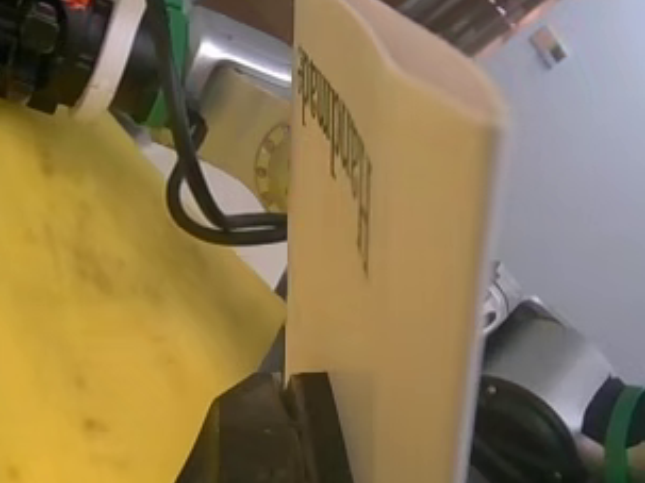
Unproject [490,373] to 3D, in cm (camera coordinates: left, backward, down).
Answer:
(-6.9, -36.0, 5.5)

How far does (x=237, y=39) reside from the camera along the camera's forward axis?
0.37 metres

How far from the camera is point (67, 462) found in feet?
0.76

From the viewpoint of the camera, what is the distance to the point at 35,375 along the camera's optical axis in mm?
241

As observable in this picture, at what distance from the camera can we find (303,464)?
0.224 ft

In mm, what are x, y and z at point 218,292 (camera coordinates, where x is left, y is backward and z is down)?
(50, -400, 24)

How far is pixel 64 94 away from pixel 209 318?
115 millimetres

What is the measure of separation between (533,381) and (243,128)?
0.16 metres

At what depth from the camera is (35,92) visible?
1.026ft

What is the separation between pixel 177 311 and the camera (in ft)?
1.15

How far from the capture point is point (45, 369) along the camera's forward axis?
24.8 centimetres

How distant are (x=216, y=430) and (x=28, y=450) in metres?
0.17

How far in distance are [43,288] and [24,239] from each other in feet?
0.06

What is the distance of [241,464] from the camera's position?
0.223 ft

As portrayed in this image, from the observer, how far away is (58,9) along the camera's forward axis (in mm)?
306

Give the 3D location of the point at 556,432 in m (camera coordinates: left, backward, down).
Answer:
(-0.093, -0.347, 0.077)

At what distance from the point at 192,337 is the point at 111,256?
4.8cm
